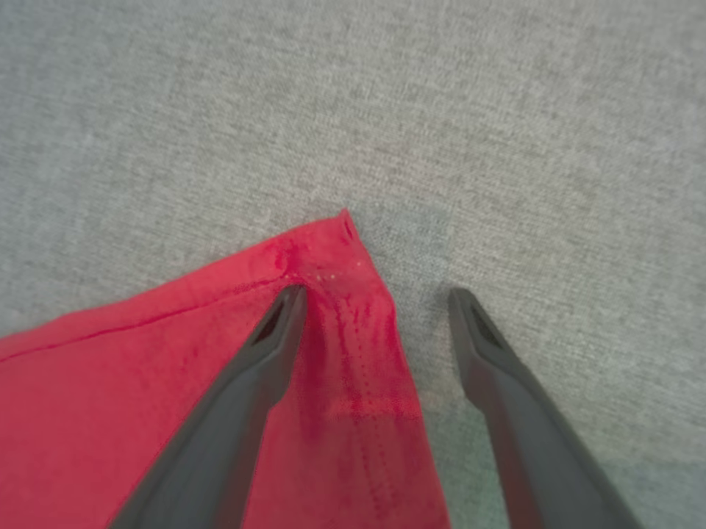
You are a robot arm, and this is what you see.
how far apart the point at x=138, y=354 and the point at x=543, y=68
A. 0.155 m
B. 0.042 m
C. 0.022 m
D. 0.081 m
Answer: A.
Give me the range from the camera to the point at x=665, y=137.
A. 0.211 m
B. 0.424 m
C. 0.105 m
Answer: C.
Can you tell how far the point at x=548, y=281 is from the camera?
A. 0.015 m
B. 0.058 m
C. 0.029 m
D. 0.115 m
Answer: D.
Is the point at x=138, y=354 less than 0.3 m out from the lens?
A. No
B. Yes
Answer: B.
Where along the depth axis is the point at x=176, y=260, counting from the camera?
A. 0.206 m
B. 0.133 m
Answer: B.
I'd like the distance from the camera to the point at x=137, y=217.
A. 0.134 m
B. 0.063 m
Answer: A.
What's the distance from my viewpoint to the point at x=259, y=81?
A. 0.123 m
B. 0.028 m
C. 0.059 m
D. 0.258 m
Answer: A.
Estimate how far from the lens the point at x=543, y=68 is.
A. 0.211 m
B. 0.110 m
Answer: B.
